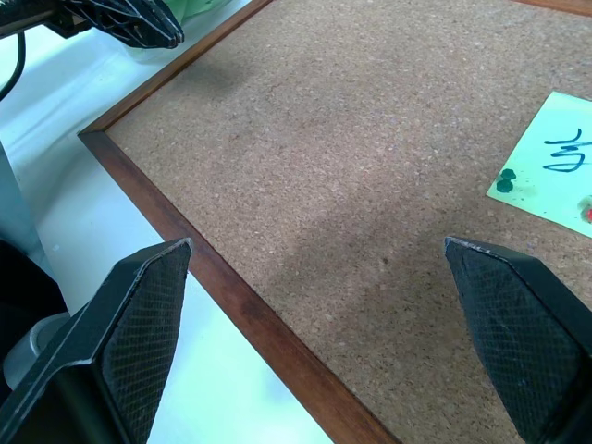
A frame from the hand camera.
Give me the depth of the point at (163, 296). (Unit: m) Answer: 0.080 m
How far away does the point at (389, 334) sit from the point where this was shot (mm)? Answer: 160 mm
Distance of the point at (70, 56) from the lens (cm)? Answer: 39.5 cm
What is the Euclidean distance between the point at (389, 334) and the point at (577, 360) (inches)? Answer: 4.1 in
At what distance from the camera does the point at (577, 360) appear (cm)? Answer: 5.9 cm
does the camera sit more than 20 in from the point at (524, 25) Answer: no
